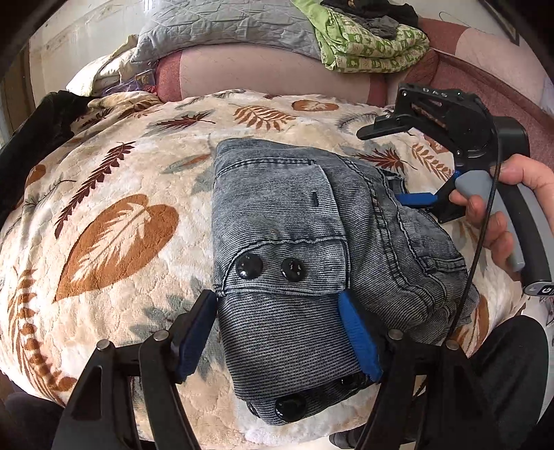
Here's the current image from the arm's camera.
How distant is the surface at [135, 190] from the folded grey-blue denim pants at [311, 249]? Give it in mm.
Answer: Around 220 millimeters.
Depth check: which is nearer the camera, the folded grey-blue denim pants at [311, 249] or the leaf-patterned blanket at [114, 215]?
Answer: The folded grey-blue denim pants.
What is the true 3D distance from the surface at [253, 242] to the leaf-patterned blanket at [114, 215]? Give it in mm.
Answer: Around 177 millimeters.
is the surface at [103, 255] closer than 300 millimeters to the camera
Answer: Yep.
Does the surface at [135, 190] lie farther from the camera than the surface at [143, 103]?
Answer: Nope.
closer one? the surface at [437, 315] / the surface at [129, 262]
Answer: The surface at [437, 315].
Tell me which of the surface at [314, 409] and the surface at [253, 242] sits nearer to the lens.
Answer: The surface at [314, 409].
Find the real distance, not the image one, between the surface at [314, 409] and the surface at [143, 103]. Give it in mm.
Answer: Around 702 millimeters.
